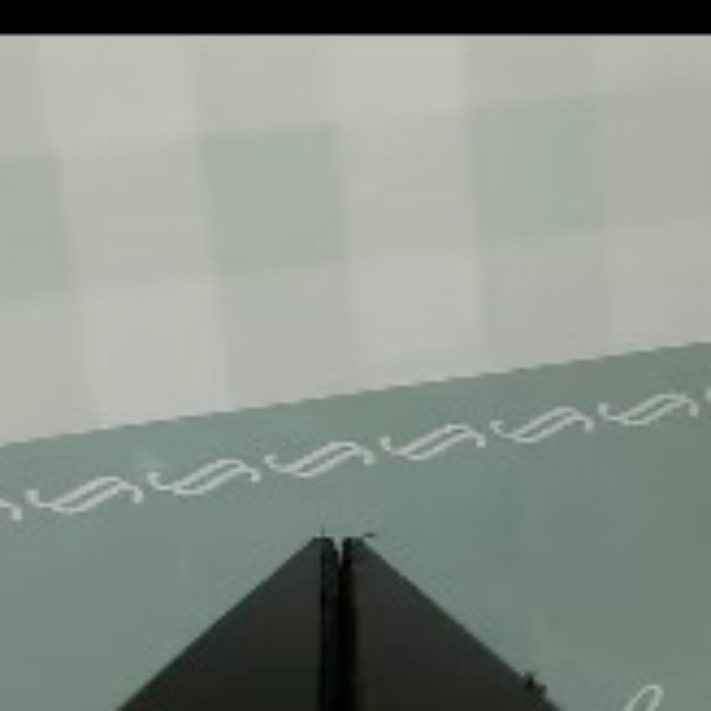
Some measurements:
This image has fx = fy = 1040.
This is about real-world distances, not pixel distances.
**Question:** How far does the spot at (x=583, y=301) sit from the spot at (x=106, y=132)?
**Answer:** The distance is about 14.5 cm.

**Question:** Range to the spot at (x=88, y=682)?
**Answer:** Estimated at 30.4 cm.

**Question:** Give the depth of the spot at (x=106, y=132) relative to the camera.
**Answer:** About 28.5 cm from the camera.

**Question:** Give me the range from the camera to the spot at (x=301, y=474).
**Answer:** Somewhere near 30.6 cm.

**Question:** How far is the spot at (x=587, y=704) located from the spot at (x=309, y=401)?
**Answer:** My estimate is 13.4 cm.

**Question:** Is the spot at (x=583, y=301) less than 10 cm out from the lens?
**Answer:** Nope

